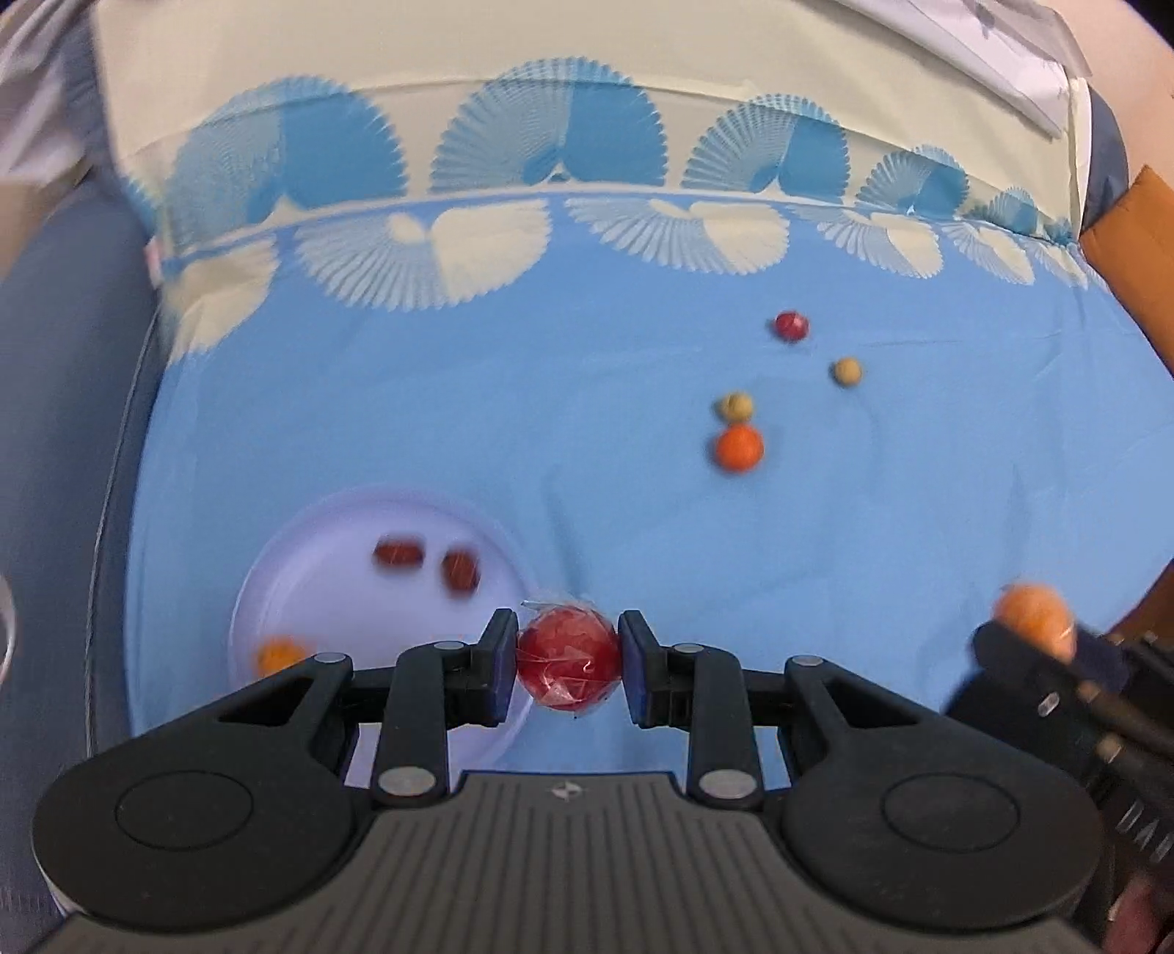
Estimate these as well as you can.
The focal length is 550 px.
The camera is 342 mm above the table.
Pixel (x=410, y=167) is 74 mm above the table.
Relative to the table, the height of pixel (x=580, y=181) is 29 mm.
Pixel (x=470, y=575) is 21 mm above the table.
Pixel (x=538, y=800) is 274 mm above the table.
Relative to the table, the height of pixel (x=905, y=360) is 0 mm.
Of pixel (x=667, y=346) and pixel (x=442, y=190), pixel (x=442, y=190) is higher.
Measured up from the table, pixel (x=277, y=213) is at 63 mm.
